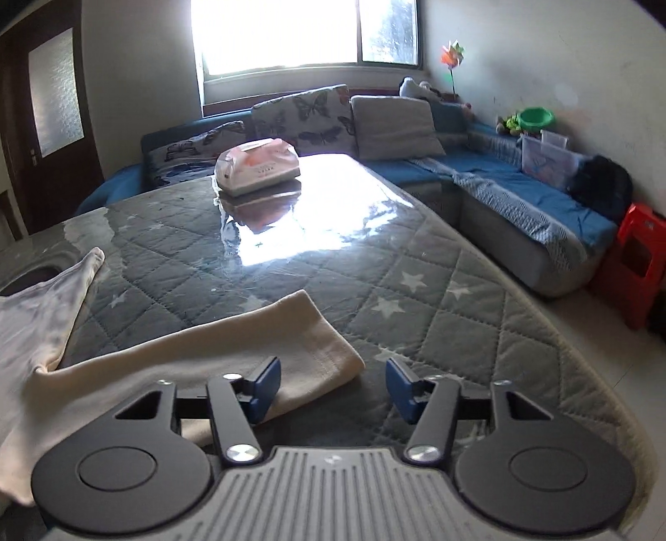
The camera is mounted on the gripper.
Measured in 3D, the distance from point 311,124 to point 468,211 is 1.03 metres.
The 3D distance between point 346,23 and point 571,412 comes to 3.16 metres.
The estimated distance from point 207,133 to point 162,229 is 1.52 metres.
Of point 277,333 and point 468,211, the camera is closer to point 277,333.
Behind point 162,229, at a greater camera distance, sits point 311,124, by 1.30 metres.
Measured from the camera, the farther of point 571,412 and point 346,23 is point 346,23.
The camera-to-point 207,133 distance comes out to 1.55 metres.
